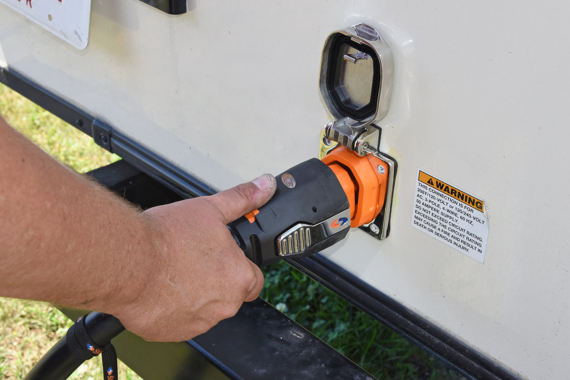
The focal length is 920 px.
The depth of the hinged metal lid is 0.766 meters.
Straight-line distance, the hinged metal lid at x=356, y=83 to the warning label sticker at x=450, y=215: 0.134 meters.
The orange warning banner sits 0.733 meters from the camera.
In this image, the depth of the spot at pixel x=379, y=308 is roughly 0.841 meters.
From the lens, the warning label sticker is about 0.742 meters away.
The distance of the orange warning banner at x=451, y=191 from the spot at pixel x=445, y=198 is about 0.009 meters.
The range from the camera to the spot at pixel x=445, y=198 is 0.738 meters.
